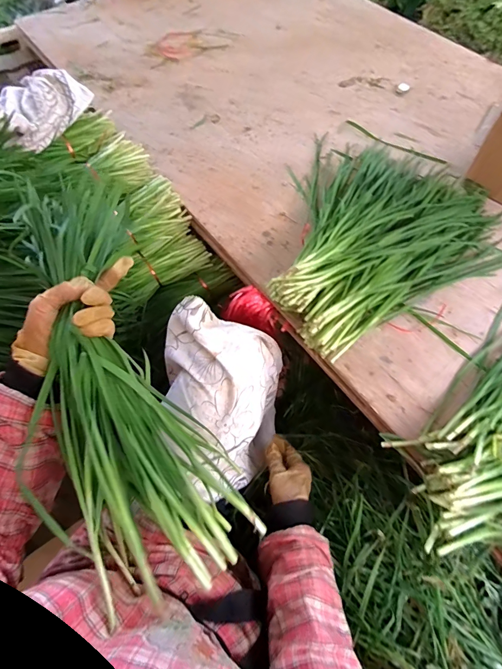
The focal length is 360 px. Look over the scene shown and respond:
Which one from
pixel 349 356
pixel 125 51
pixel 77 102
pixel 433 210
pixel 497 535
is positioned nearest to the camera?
pixel 497 535

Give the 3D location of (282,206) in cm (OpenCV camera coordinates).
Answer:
(6.2, -24.9, 69.9)

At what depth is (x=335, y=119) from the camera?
824 mm

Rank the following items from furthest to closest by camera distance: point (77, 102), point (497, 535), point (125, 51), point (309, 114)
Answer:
1. point (125, 51)
2. point (309, 114)
3. point (77, 102)
4. point (497, 535)

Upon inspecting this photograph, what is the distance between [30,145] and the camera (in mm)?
668

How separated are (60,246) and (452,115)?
0.895 m

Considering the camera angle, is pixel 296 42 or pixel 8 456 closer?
pixel 8 456

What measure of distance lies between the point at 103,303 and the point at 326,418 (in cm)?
58.7

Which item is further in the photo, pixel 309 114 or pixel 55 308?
pixel 309 114

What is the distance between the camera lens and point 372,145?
2.541ft

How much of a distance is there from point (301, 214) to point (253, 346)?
12.16 inches

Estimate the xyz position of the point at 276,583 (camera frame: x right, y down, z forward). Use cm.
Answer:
(3.0, 30.0, 43.4)

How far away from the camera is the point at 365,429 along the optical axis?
2.431ft

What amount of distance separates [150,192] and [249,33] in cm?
71.1

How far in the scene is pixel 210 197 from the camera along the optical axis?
0.712m

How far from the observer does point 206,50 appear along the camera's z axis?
0.988 m

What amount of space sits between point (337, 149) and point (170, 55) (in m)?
0.571

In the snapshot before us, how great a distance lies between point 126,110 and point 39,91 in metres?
0.200

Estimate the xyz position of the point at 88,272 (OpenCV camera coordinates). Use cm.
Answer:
(-17.3, -6.6, 38.4)

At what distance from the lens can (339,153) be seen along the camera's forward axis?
0.767 meters

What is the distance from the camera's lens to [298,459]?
549 mm

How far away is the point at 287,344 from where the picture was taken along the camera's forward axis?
0.999 meters

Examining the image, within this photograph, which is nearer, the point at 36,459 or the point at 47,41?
the point at 36,459
